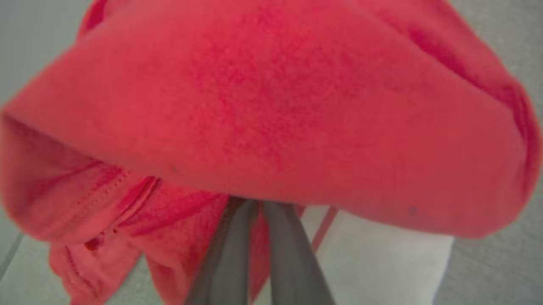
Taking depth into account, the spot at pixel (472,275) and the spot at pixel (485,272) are 8 mm apart.
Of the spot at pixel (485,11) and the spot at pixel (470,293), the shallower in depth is the spot at pixel (470,293).
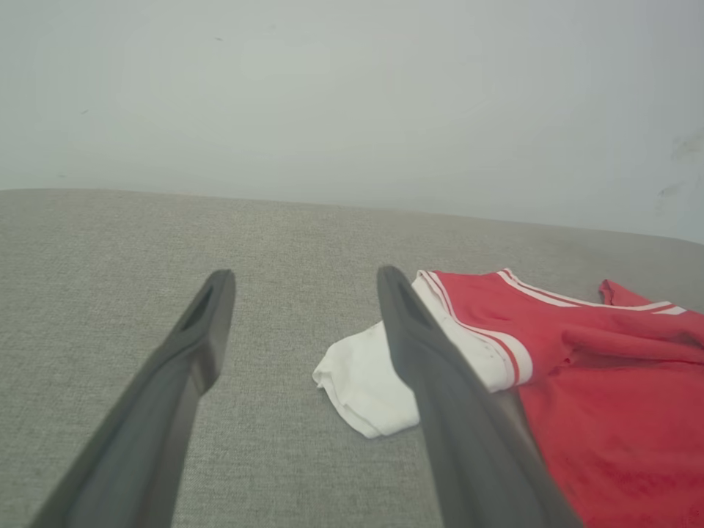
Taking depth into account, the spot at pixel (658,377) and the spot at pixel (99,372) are 362 mm apart.
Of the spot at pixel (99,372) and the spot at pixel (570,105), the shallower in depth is the spot at pixel (99,372).
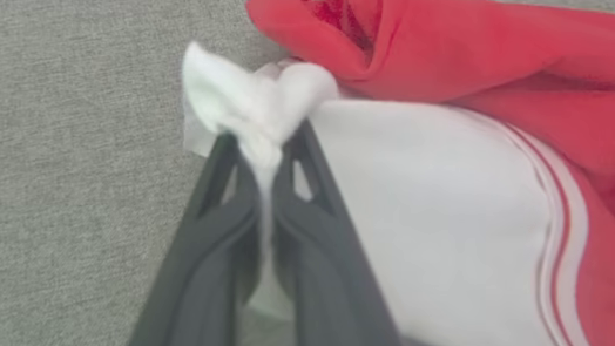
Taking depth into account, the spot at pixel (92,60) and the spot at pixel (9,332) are 108 mm apart.
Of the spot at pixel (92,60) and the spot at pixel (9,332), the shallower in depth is the spot at pixel (9,332).
